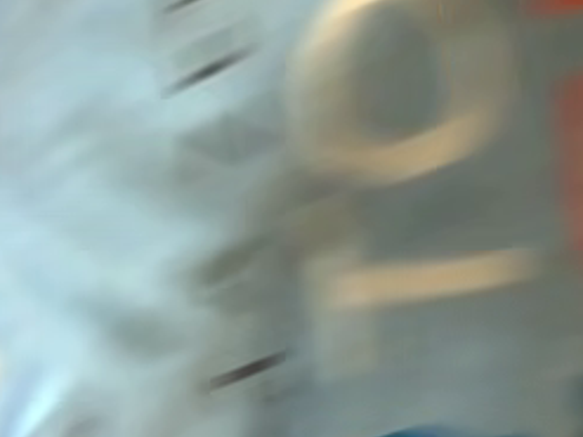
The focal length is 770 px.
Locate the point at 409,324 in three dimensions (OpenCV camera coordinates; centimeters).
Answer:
(3.2, 2.8, 20.2)

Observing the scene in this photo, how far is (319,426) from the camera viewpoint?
22.1cm

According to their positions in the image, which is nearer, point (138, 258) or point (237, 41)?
point (237, 41)

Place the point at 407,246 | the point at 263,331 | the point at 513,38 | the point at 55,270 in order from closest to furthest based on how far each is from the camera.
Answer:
the point at 513,38 < the point at 407,246 < the point at 263,331 < the point at 55,270

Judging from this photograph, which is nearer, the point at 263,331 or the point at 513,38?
the point at 513,38

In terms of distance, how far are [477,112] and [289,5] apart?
54 mm

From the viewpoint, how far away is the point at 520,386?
194mm

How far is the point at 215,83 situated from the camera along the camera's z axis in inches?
8.19

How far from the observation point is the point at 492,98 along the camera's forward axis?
17.9 centimetres

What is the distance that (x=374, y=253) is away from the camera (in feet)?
0.661

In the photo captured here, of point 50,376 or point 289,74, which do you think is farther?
point 50,376

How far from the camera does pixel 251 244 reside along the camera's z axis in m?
0.217

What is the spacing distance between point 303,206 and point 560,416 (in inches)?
3.47

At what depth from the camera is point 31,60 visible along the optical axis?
0.235 metres

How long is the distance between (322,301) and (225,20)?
0.078 m

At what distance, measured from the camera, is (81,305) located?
0.816 feet

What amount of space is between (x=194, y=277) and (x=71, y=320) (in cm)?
4.9

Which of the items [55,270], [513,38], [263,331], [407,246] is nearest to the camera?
[513,38]

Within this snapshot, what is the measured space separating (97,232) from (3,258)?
1.58 inches

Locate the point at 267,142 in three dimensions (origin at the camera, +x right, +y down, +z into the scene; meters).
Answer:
(-0.005, -0.020, 0.206)

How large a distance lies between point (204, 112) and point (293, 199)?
0.110ft

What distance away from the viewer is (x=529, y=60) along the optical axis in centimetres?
17.4

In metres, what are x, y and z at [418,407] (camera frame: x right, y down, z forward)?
(0.035, 0.051, 0.206)
